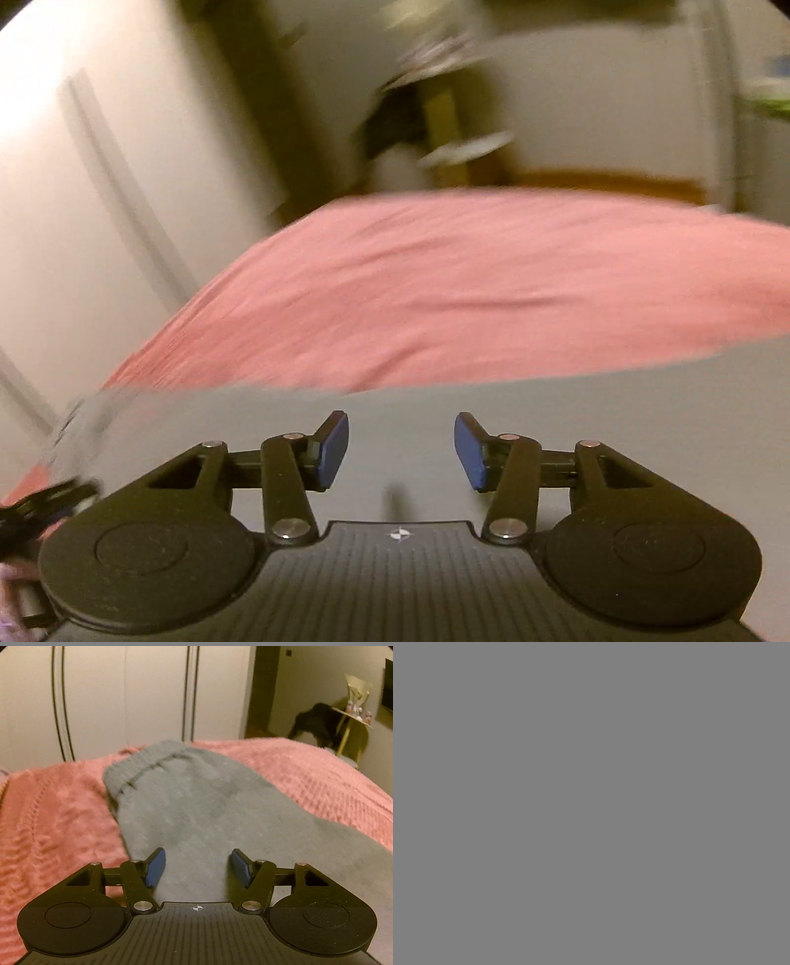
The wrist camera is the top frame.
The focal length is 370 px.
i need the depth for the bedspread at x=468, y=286 Approximately 34.1 cm
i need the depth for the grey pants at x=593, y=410 Approximately 19.2 cm
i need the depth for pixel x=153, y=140 Approximately 101.2 cm
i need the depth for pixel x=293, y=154 Approximately 242.2 cm
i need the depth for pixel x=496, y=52 Approximately 131.9 cm
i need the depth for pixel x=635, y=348 Approximately 22.4 cm
